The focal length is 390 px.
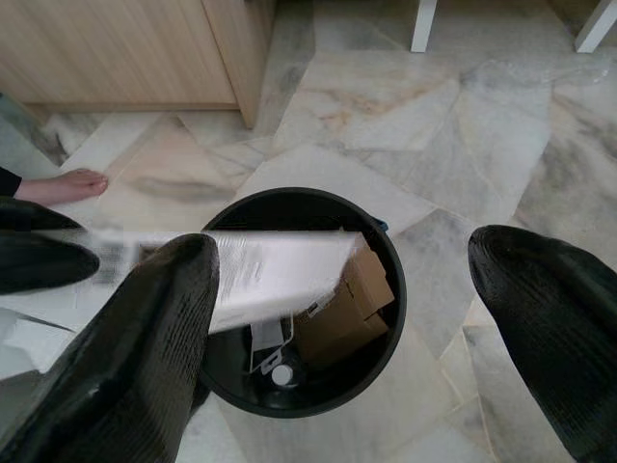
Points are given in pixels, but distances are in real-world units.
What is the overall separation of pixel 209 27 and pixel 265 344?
581 mm

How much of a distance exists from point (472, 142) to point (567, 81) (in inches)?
10.81

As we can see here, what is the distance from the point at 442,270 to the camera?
0.784m

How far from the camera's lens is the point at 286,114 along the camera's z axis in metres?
0.968

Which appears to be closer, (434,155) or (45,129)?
(434,155)

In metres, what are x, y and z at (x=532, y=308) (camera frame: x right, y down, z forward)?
(0.044, 0.016, 0.076)

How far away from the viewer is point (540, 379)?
77 mm

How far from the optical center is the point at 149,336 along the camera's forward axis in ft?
0.203

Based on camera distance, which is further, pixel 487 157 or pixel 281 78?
pixel 281 78

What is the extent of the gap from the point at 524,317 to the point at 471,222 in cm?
79.8

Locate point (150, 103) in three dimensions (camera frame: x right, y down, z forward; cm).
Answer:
(-37.8, -30.2, 95.3)

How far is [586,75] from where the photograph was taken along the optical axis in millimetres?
905

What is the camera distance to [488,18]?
3.224 feet

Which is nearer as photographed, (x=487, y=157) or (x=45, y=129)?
(x=487, y=157)

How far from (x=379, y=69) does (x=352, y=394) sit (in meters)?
0.787

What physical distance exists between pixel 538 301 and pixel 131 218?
958 millimetres

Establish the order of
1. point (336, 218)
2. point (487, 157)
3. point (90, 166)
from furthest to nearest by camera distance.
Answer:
point (90, 166), point (487, 157), point (336, 218)

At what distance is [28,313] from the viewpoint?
0.558 ft

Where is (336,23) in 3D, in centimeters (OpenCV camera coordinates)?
(8.2, -54.7, 104.7)

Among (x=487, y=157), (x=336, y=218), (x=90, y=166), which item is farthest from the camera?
(x=90, y=166)

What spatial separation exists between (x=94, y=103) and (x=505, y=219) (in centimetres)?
99.7

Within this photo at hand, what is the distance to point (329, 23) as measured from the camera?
3.448ft

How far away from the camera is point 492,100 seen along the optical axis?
91.0 centimetres
